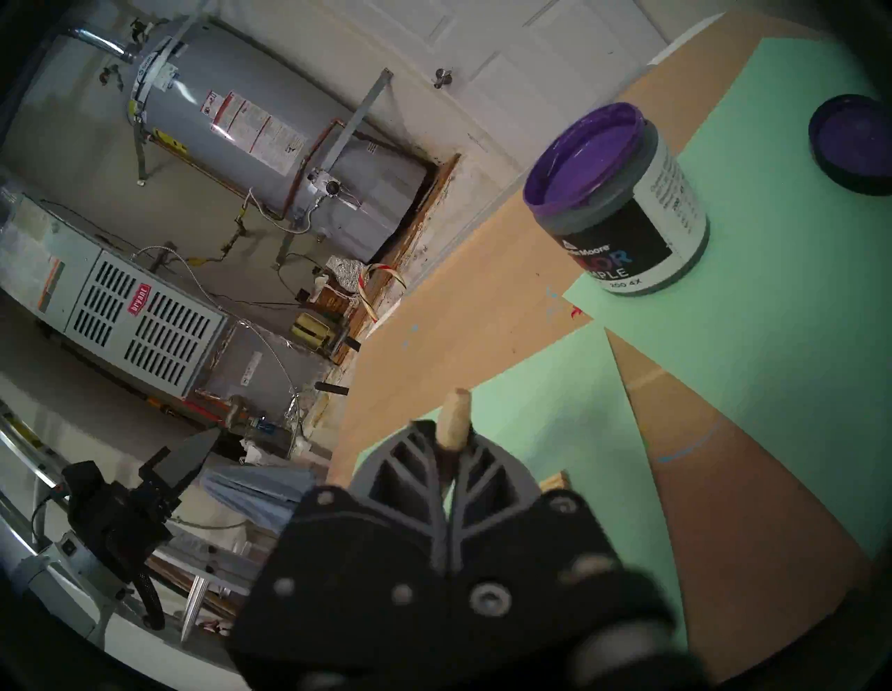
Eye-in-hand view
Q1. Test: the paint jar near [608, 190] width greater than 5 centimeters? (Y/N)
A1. Y

